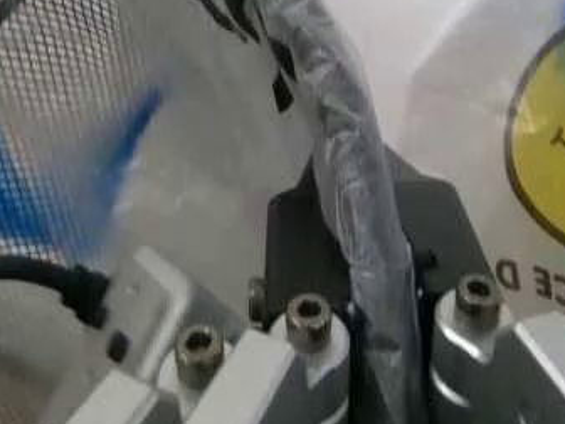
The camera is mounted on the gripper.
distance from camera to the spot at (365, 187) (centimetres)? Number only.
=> 9.9
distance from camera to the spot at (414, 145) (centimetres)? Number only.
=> 38.9
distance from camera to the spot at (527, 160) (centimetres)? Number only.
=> 33.2
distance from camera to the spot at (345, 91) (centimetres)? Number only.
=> 10.4
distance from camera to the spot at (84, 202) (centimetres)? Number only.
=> 20.7
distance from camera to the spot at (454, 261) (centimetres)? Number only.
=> 10.0
